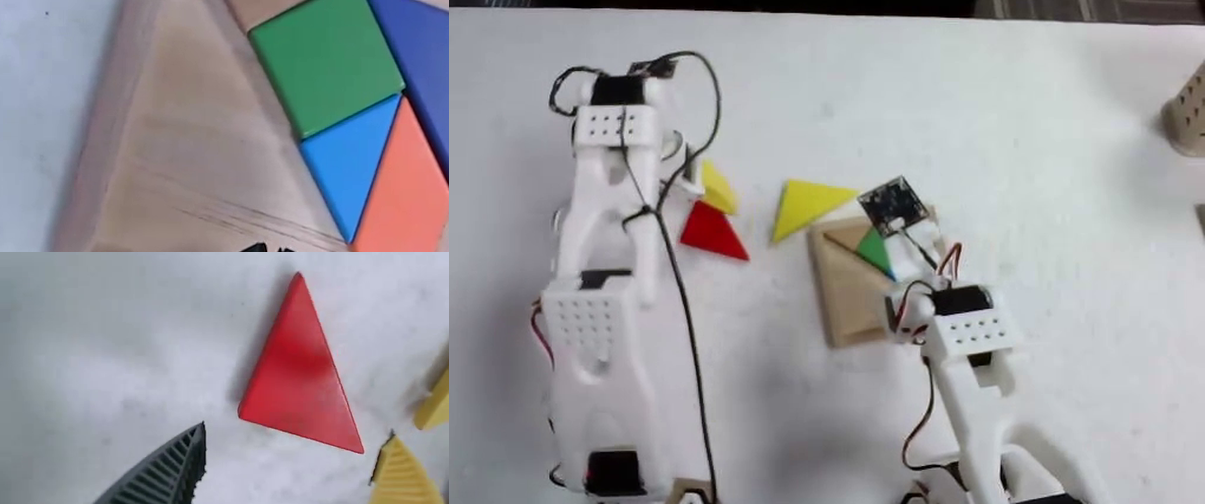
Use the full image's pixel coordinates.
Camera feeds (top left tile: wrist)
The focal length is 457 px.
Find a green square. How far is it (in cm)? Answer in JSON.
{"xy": [325, 58], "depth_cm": 13.3}
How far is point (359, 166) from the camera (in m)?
0.135
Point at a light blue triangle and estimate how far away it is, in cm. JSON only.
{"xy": [350, 159], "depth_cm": 13.5}
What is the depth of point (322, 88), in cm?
13.3
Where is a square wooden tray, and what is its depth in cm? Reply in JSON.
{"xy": [159, 200], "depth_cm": 14.0}
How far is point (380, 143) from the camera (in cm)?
13.5
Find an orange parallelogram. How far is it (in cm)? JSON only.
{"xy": [402, 221], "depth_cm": 13.8}
